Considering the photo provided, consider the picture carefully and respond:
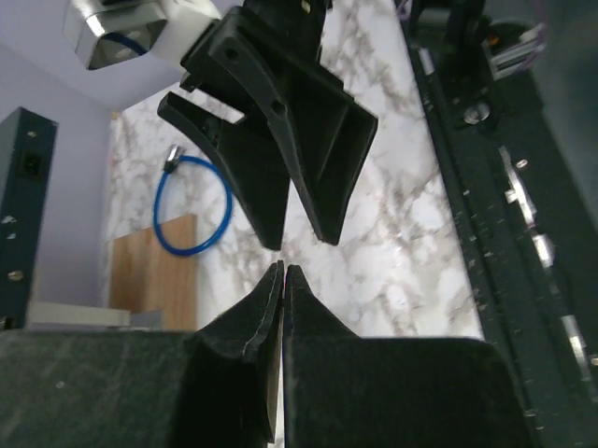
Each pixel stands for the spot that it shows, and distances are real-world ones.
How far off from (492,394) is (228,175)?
0.755 feet

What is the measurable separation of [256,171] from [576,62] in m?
0.487

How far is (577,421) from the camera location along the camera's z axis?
381 millimetres

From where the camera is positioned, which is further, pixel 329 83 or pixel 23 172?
pixel 23 172

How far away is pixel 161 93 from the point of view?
0.868 metres

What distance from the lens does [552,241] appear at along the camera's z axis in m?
0.435

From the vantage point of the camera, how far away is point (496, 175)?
48.4cm

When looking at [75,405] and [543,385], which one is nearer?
[75,405]

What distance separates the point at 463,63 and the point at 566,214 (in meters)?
0.243

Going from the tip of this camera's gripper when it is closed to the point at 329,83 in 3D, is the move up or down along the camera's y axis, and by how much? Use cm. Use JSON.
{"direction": "up", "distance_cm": 9.7}

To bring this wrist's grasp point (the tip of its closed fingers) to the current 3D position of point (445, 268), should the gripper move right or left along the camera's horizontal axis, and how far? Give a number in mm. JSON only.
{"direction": "right", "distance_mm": 196}

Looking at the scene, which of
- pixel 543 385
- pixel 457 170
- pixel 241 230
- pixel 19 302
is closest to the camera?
pixel 19 302

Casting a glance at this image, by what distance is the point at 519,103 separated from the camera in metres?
0.495

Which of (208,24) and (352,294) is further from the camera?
(352,294)

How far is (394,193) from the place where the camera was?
541 millimetres

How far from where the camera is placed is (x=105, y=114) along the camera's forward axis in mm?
936

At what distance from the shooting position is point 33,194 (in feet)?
1.363

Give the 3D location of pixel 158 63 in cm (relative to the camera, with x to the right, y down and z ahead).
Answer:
(-33.1, -38.1, 84.0)

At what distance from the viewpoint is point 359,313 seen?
517mm

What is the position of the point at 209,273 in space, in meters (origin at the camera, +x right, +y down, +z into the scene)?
(-0.165, 0.080, 0.657)

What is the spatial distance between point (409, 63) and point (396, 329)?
41.9 cm

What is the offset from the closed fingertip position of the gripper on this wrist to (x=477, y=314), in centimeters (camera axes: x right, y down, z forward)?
(22.5, 8.8, 30.2)

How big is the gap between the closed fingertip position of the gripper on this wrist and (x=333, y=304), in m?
0.403

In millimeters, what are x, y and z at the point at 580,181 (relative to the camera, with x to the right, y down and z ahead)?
(338, -57, 438)

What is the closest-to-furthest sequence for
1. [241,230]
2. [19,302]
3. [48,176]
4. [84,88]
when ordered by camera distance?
[19,302], [48,176], [241,230], [84,88]

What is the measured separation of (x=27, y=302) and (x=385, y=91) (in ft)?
1.857

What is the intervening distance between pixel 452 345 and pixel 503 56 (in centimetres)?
61.8
